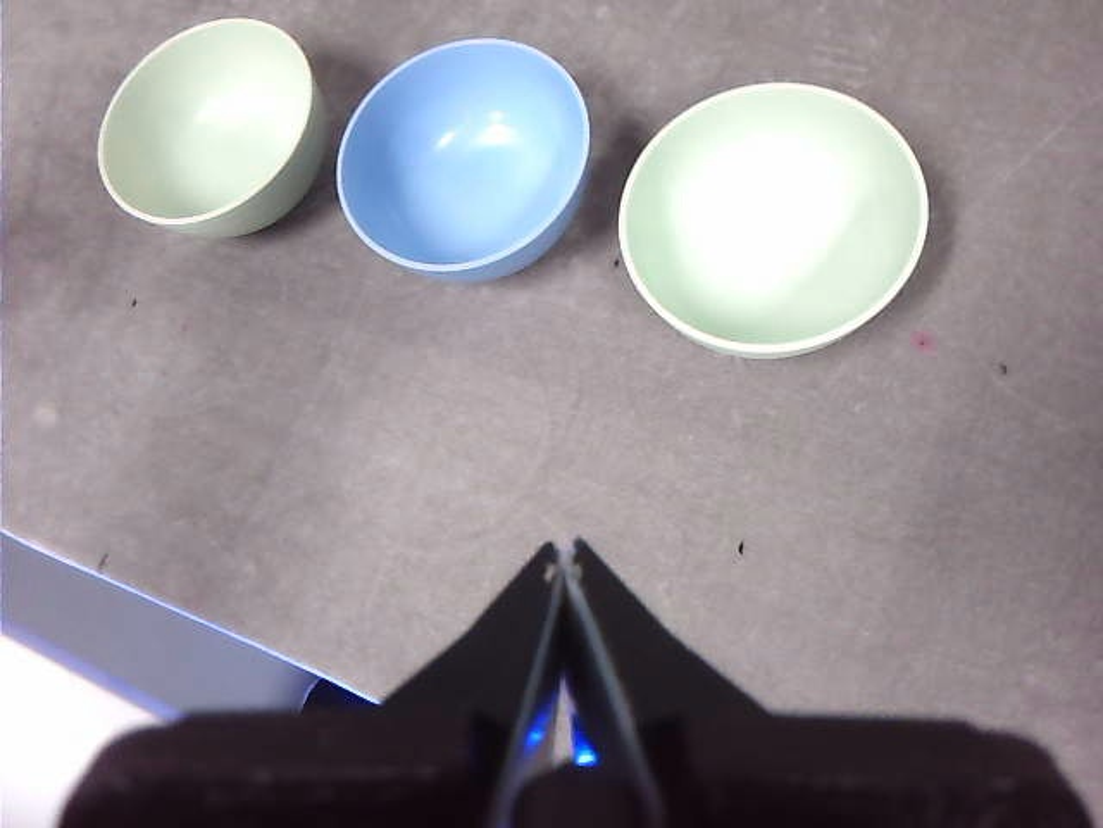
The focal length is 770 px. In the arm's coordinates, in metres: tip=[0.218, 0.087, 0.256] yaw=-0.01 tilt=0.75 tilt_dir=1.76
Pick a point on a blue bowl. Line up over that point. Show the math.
Blue bowl: at (461, 159)
Going straight down, the gripper lands at: (653, 651)
Error right in the picture ≈ -0.105 m
Error up in the picture ≈ 0.275 m
Picture right, in the arm's axes = (cos(yaw), sin(yaw)) = (cos(-0.01), sin(-0.01)) = (1.000, -0.010)
Picture up, in the arm's axes = (-sin(yaw), cos(yaw)) = (0.010, 1.000)
Move = error right × picture right + error up × picture up = -0.105 × (1.000, -0.010) + 0.275 × (0.010, 1.000) = (-0.102, 0.276) m
Target = tip + move = (0.218, 0.087) + (-0.102, 0.276) = (0.116, 0.363) m
Length of the move = √((-0.102)² + 0.276²) = 0.294 m
Already lined up (within 0.02 m)? 0.294 ≥ 0.02, so no
